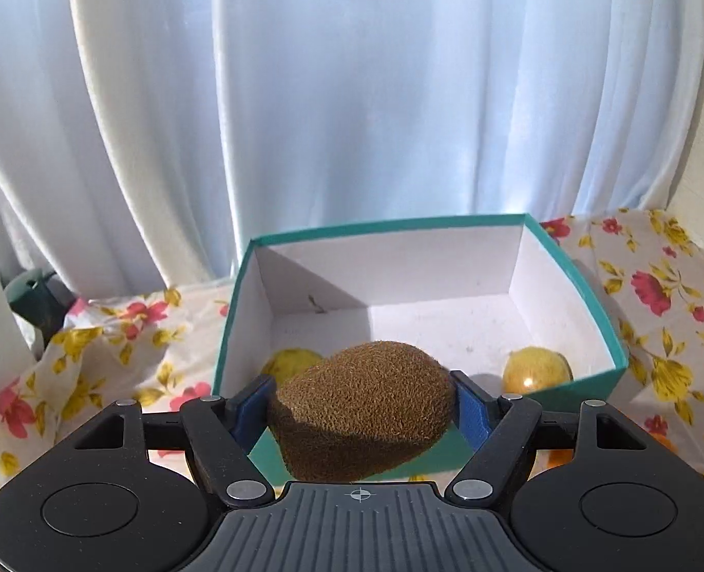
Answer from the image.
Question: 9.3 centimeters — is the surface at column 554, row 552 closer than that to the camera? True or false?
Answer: true

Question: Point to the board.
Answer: This photo doesn't show any board.

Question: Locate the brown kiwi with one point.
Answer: column 363, row 409

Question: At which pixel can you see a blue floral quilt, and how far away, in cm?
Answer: I'd need a view that shows the blue floral quilt, and this one doesn't.

